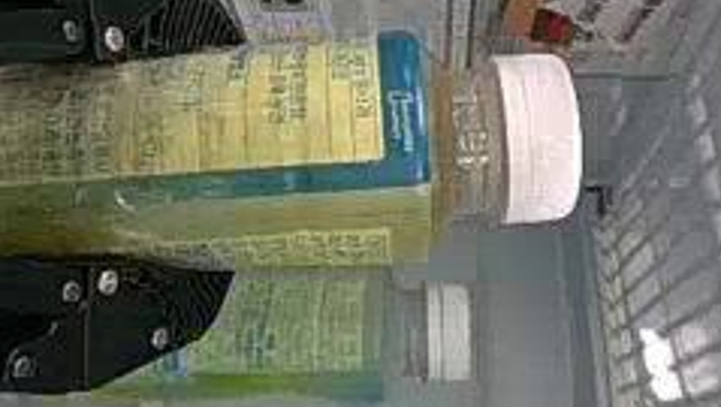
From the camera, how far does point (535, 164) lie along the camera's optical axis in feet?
0.468

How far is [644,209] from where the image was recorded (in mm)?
340

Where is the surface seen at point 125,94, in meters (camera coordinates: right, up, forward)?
(-0.048, 0.023, 0.142)

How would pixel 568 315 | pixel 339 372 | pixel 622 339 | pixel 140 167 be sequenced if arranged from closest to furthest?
pixel 140 167
pixel 339 372
pixel 622 339
pixel 568 315

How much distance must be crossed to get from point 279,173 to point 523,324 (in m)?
0.327

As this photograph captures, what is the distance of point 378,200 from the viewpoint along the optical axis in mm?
137

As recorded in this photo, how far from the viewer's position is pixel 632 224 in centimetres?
36.1

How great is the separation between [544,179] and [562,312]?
0.307 metres

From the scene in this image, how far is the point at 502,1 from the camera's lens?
26.2 centimetres

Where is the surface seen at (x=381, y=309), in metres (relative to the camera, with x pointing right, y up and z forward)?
(0.009, -0.041, 0.263)

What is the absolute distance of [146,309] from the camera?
5.99 inches

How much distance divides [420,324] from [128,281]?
0.475 ft

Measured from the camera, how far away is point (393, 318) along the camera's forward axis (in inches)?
10.53

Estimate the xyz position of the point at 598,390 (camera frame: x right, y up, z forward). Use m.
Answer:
(0.151, -0.119, 0.406)

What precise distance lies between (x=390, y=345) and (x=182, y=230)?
0.452 ft

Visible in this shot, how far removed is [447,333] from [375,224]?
134 mm

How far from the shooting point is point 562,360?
0.416 metres

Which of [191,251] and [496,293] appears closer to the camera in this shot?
[191,251]

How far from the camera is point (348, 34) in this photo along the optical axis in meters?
0.293

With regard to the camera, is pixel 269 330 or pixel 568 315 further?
pixel 568 315

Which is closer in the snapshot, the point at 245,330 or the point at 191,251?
the point at 191,251

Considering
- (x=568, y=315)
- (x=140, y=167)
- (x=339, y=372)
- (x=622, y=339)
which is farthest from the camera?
(x=568, y=315)

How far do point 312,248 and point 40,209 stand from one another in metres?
0.056
